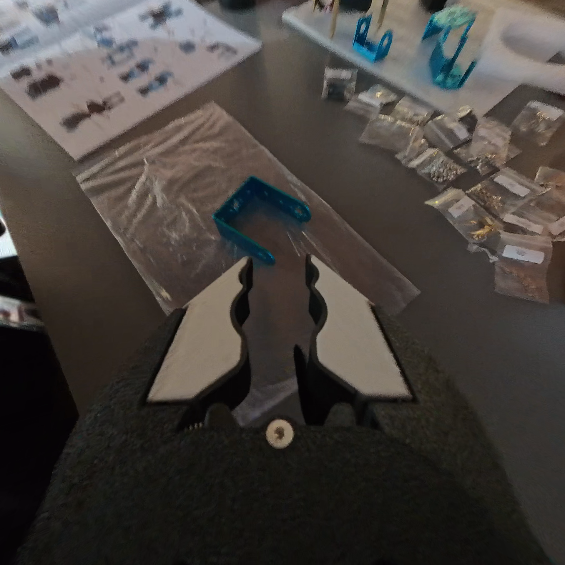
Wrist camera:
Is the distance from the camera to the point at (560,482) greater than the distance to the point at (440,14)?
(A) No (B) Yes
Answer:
A
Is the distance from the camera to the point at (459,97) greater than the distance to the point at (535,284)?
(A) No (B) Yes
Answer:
B
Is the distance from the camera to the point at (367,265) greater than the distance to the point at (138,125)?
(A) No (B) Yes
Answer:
A
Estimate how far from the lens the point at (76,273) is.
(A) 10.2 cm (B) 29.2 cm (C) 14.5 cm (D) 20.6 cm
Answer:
D
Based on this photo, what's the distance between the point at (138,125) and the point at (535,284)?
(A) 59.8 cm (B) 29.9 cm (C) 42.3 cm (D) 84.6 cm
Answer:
C
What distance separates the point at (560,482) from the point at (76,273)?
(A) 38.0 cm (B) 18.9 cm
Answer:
A
